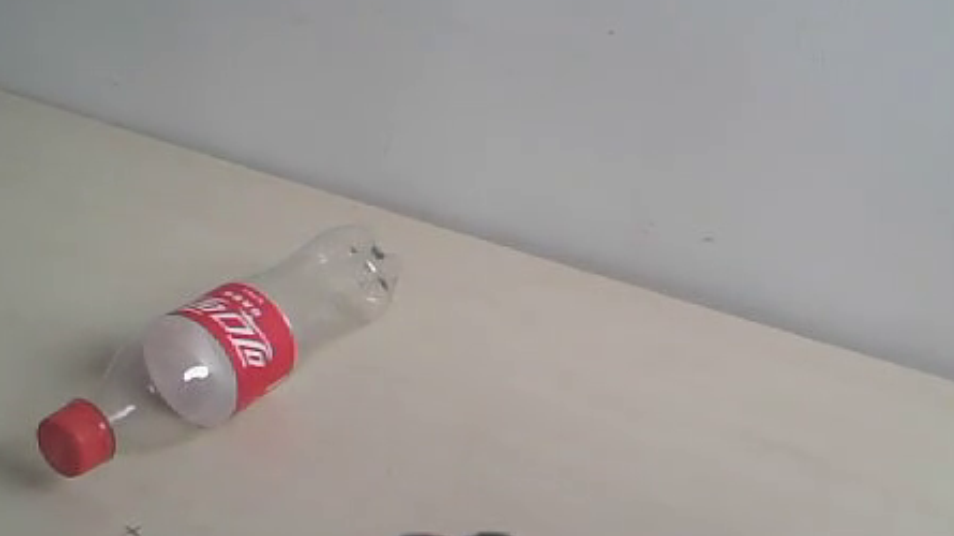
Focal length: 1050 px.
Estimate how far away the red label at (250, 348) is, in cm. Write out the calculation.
Physical span ~ 5.9 cm
Edges: (214, 289), (274, 387)
Span in the image = sqrt((274 - 214)**2 + (387 - 289)**2) = 115 px
Distance from the camera = focal length * physical span / span in the image = 1050 * 5.9 / 115 = 53.9 cm
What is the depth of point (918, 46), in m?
0.589
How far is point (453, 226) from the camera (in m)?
0.782
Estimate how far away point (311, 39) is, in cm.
75.7
